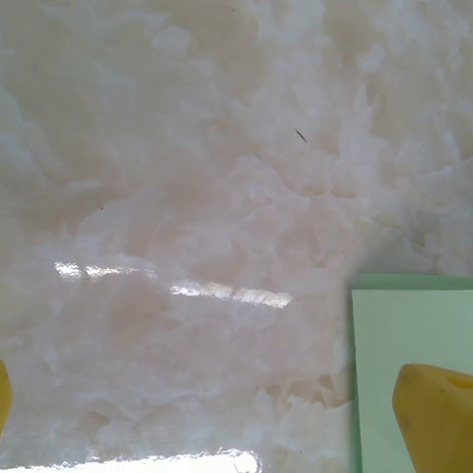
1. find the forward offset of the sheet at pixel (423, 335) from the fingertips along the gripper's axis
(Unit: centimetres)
9.8 cm.
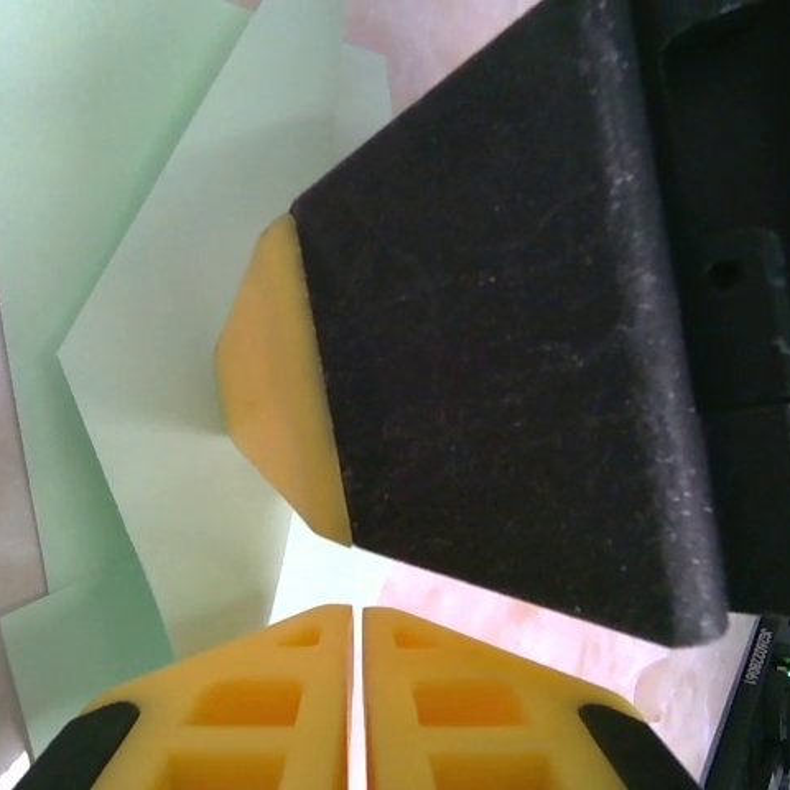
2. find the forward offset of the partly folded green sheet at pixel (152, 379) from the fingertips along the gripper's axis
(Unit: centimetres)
2.9 cm.
